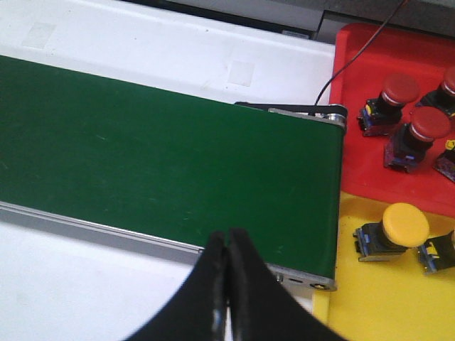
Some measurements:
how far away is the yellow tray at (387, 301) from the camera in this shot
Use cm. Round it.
Maybe 34 centimeters.
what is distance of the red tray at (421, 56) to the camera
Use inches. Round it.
That's 18 inches.
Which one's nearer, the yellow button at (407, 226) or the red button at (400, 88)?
Pretty sure it's the yellow button.
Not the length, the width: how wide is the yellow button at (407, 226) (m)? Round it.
0.04 meters wide.
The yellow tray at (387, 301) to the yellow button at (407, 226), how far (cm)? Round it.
It's about 9 centimeters.
